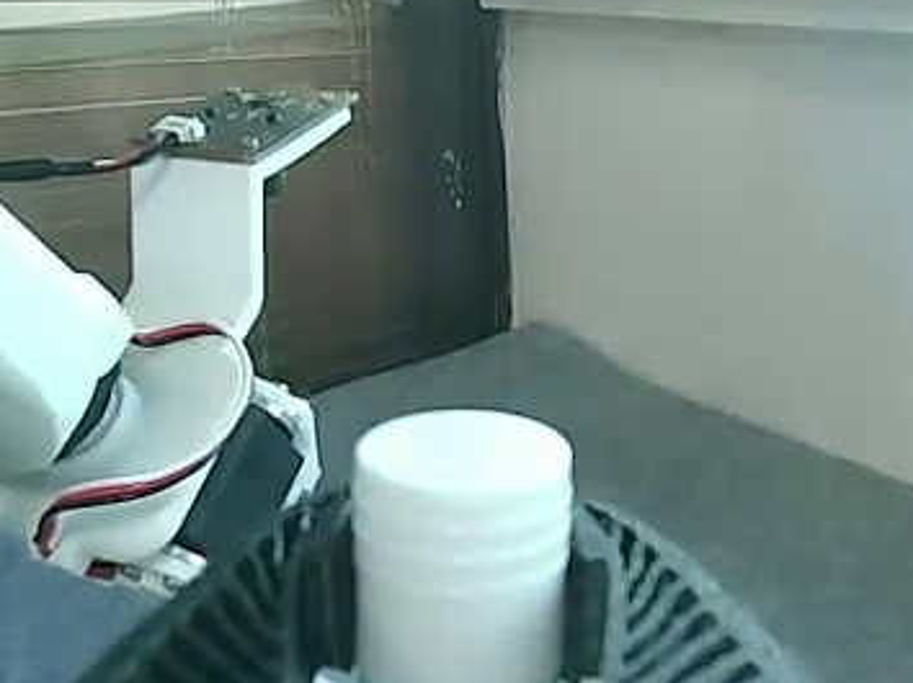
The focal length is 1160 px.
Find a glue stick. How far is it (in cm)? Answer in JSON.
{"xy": [457, 488], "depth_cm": 11.1}
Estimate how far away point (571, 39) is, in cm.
76.3
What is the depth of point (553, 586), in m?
0.117
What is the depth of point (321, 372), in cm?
83.0
